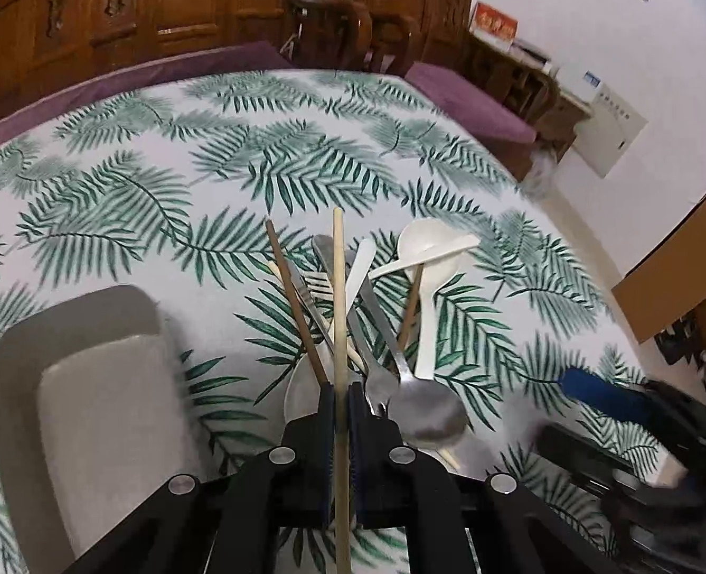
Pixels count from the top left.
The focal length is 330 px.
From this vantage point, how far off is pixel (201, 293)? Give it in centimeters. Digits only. 20.8
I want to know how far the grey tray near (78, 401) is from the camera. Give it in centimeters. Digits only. 13.9
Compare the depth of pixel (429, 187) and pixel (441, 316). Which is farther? pixel (429, 187)
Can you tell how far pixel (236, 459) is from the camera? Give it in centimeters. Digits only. 15.5
